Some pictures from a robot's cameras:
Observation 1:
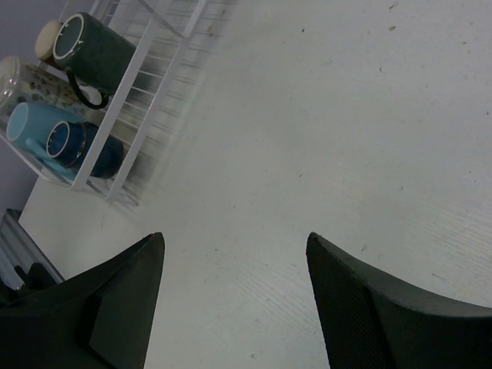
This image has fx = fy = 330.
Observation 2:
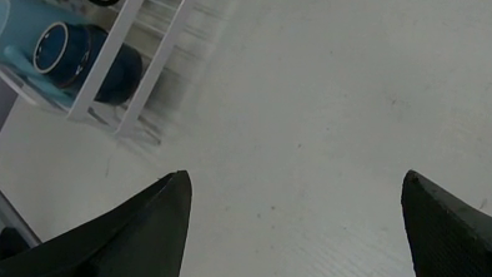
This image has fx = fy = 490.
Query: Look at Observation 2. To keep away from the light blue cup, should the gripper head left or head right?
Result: right
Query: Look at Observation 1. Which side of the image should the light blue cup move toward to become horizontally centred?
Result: right
